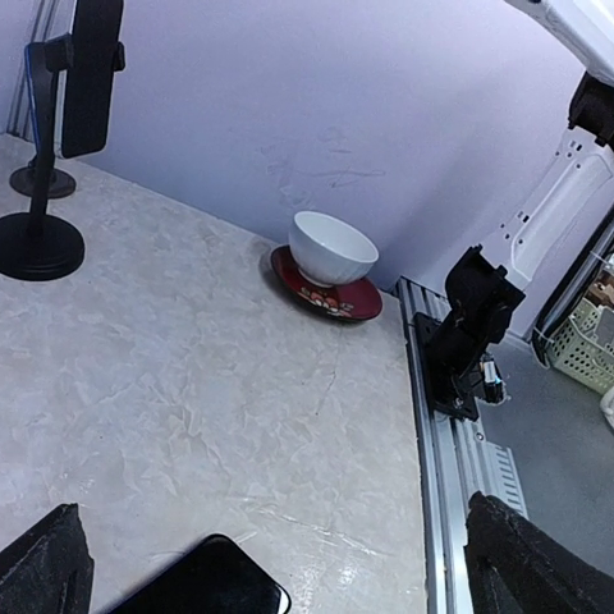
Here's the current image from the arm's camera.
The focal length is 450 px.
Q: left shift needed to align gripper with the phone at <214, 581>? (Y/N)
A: Y.
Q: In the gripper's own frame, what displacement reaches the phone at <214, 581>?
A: 0.035 m to the left, 0.162 m down, 0.077 m forward.
